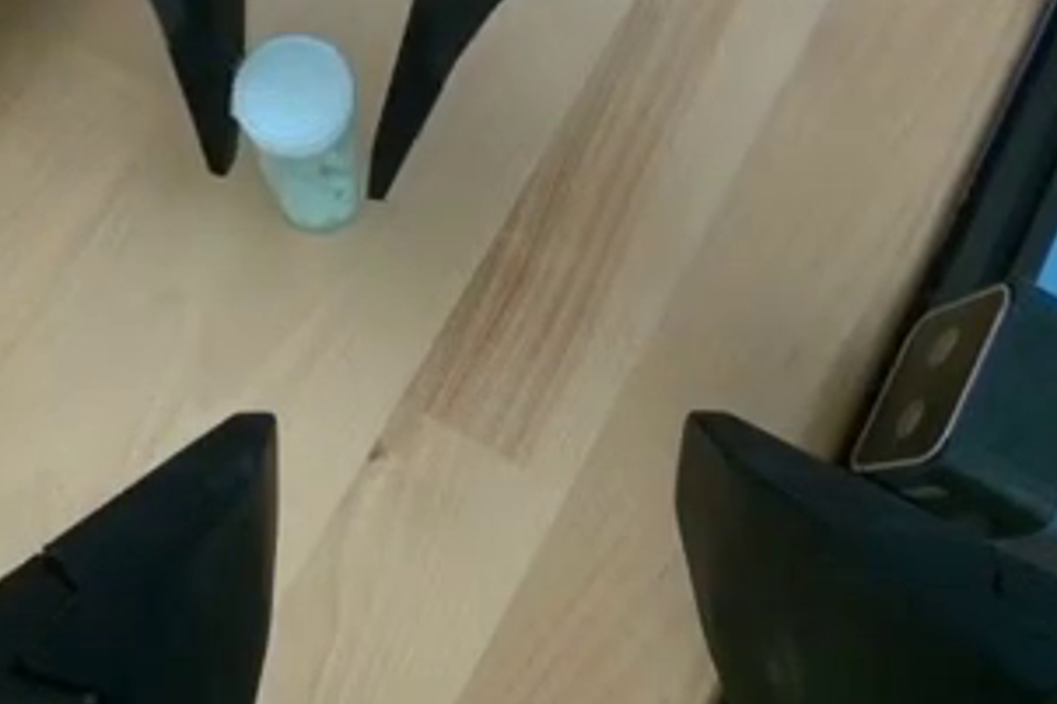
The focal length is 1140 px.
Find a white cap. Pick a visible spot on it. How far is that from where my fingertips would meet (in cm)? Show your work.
Where the fingertips would meet: pixel (475, 477), depth ≈ 11.0 cm
White cap: pixel (295, 78), depth ≈ 24.5 cm
Ahead = object depth − fingertip depth = 24.5 − 11.0 = 13.5 cm
Right of the fingertips ≈ -2.6 cm
Down from the fingertips ≈ -6.2 cm
Straight-line distance = √(ahead² + right² + down²) = √(13.5² + (-2.6)² + (-6.2)²) = 15.1 cm
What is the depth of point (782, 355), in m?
0.285
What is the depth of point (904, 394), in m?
0.253
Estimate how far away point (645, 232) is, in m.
0.296
